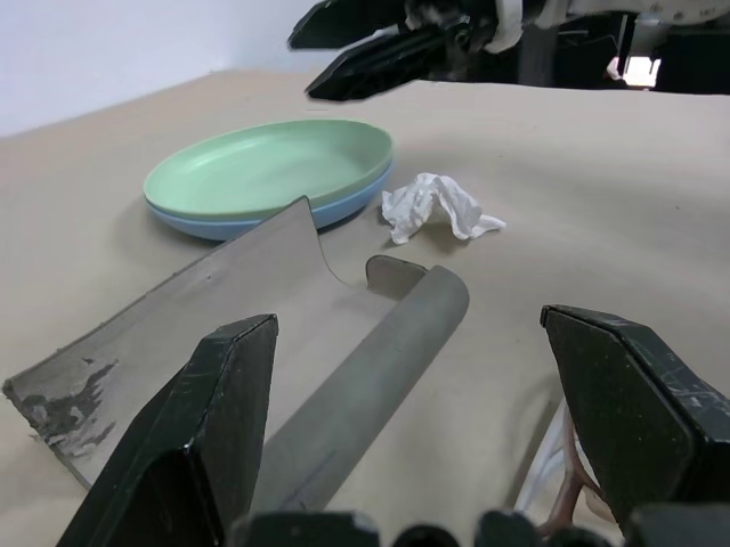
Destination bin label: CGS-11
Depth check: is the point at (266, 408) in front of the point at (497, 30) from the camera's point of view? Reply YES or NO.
YES
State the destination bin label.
CGS-11
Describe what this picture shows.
A robot gripper's black fingers frame a pale tabletop holding a partly rolled grey sheet, stacked dishes and a crumpled white tissue, with another robotic arm at the top.
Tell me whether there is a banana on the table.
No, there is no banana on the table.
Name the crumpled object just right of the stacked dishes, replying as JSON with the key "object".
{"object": "crumpled white tissue"}
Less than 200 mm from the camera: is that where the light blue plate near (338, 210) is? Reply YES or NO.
NO
